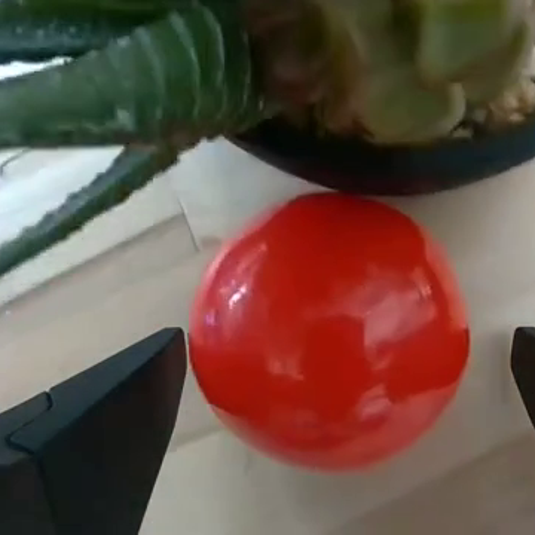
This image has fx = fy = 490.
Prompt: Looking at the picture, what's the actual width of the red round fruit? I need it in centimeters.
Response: approximately 4.9 centimeters

